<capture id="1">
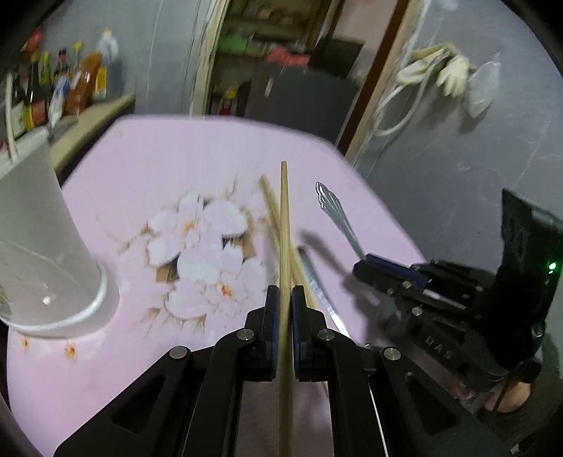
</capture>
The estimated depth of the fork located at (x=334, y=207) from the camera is 180 mm.
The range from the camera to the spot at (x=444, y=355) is 81 mm.
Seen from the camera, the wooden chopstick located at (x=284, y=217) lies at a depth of 161 mm.
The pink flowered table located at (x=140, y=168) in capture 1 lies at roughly 228 mm from the camera.
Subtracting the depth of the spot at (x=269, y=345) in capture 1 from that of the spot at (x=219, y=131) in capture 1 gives 254 mm.
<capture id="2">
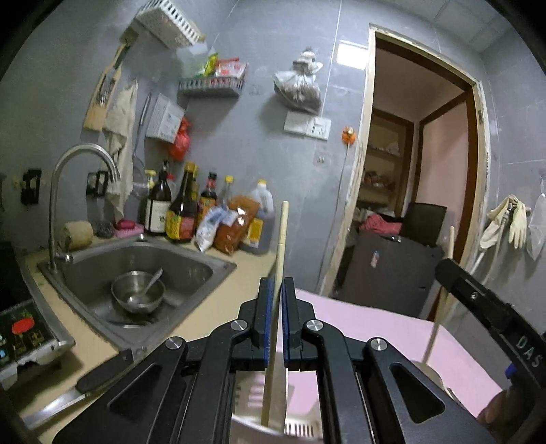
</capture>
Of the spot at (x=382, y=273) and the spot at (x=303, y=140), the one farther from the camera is the spot at (x=382, y=273).
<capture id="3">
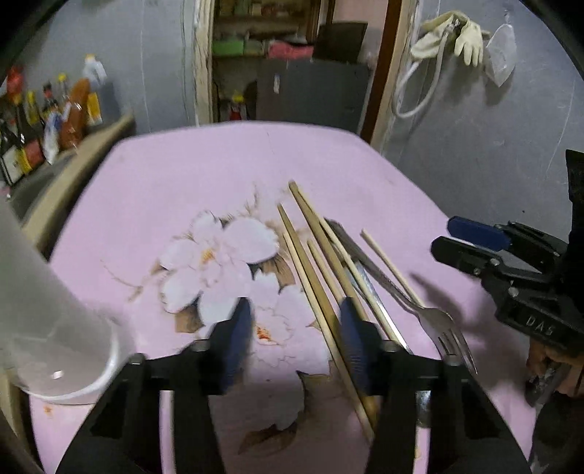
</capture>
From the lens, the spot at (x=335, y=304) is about 153 mm away.
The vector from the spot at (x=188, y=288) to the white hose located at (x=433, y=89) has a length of 944 mm.
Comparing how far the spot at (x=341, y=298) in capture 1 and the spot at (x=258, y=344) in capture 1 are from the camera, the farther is the spot at (x=341, y=298) in capture 1.
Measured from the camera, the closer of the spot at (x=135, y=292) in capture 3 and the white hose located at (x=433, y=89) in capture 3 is the spot at (x=135, y=292) in capture 3.
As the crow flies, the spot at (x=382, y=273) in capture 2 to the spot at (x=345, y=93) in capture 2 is 1004 mm.
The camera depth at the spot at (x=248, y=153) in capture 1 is 310 mm.
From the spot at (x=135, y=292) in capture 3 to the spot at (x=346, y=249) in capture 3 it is 174 mm.
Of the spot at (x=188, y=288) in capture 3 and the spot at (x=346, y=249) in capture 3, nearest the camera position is the spot at (x=188, y=288) in capture 3.
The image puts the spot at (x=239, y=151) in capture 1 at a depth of 307 mm.
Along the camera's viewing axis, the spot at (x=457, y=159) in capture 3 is 612 mm out.
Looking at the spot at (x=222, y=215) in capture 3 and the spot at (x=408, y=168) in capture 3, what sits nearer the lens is the spot at (x=222, y=215) in capture 3.
